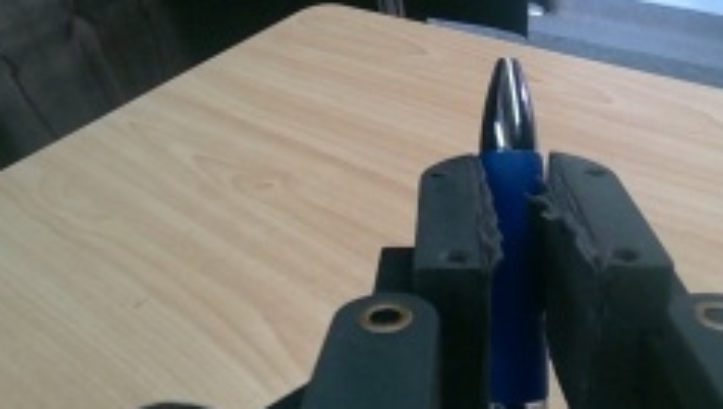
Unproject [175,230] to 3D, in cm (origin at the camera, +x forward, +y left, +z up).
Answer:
(36.1, 9.4, -1.3)

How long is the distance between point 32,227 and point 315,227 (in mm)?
163

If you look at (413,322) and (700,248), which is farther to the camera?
(700,248)

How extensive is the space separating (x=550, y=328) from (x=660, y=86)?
0.34 m

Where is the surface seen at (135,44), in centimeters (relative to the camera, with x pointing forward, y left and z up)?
(121.3, 38.7, 28.2)

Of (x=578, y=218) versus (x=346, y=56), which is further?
(x=346, y=56)

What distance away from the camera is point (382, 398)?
60 millimetres

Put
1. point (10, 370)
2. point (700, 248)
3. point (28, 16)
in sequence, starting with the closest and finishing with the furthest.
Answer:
point (700, 248) → point (10, 370) → point (28, 16)

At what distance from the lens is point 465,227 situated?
0.08 m

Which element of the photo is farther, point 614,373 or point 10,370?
point 10,370

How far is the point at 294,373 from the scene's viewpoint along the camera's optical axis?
27.1 centimetres

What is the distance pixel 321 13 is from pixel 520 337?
497 millimetres

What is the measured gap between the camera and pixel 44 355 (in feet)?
1.01

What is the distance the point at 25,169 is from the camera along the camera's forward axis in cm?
44.2

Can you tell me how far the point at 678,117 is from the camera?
35.1 cm

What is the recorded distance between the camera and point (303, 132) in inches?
16.26

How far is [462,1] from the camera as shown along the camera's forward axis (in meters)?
1.47

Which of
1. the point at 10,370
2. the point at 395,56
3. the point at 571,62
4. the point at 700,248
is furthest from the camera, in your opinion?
the point at 395,56

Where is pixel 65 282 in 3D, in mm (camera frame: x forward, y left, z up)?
(346, 141, -37)

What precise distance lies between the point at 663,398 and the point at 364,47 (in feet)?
1.46

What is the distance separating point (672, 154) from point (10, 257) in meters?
0.35

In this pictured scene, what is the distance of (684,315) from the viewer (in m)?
0.07
